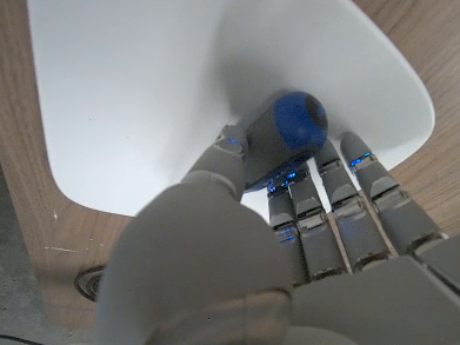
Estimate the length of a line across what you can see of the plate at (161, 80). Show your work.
Physical span ≈ 23.5 cm
Opposite edges: (39, 100), (431, 100)
Span in the image = 431 - 39 = 392 px
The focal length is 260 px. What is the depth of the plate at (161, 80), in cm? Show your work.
Distance from the camera = focal length * physical span / span in the image = 260 * 23.5 / 392 = 15.6 cm
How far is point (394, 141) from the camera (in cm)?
18.8
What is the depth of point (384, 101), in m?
0.161
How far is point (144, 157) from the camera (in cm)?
18.8
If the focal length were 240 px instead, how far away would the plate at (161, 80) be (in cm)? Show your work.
Distance from the camera = focal length * physical span / span in the image = 240 * 23.5 / 392 = 14.4 cm
